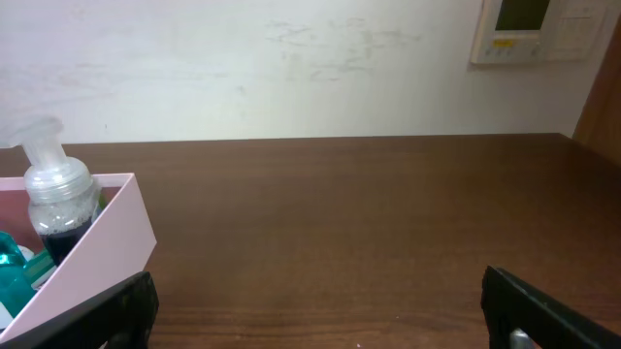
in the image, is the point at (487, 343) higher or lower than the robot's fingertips Lower.
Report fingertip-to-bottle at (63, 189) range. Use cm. Roughly 25.1 cm.
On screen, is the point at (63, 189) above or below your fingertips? Above.
